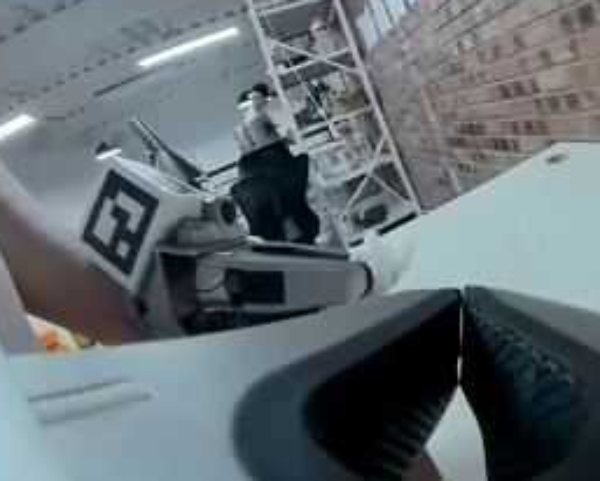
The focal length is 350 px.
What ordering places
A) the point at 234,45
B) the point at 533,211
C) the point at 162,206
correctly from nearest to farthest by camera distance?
1. the point at 162,206
2. the point at 533,211
3. the point at 234,45

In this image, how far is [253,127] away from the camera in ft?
7.441

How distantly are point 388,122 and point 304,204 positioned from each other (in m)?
0.804

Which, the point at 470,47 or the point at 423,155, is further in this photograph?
the point at 423,155

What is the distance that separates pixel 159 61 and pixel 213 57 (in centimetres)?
65.7

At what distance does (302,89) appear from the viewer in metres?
2.542

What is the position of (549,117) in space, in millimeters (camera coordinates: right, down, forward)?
(607, -281, 691)

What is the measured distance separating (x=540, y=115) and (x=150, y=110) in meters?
4.624

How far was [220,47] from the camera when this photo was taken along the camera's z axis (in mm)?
4156

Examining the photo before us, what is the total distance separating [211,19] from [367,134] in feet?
9.362

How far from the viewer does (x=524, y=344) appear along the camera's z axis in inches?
2.93

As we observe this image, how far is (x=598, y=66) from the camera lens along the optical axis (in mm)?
453

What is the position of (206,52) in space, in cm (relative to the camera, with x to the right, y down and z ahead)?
(-128.1, -215.0, 417.1)

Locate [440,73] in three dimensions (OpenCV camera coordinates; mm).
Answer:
(512, -638, 1198)

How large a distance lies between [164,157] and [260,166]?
3.270 feet

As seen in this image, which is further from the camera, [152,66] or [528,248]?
[152,66]

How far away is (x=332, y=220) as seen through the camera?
2706 millimetres

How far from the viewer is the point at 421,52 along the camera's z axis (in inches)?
49.99

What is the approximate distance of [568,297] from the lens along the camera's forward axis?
314mm

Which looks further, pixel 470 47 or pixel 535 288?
pixel 470 47

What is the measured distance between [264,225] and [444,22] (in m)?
1.675

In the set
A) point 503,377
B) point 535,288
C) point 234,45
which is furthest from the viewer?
point 234,45

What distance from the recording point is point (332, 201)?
2717 mm
